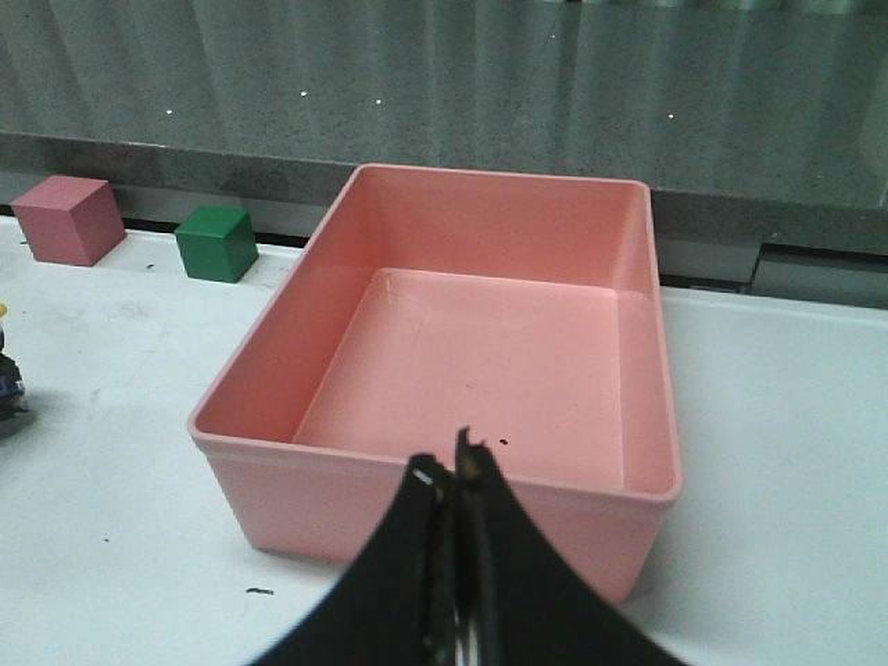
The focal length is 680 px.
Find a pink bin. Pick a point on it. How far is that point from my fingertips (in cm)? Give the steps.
Where the fingertips would meet: at (457, 504), depth ~ 11.7 cm
Pink bin: at (451, 299), depth ~ 58.5 cm
Forward = object depth - fingertip depth = 58.5 - 11.7 = 46.8 cm
Right of the fingertips ~ 0.7 cm
Down from the fingertips ~ -4.7 cm
Total distance = sqrt(forward**2 + right**2 + down**2) = sqrt(46.8**2 + 0.7**2 + (-4.7)**2) = 47.0 cm
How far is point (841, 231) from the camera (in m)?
0.539
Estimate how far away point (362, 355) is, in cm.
52.7
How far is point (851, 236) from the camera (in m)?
0.540
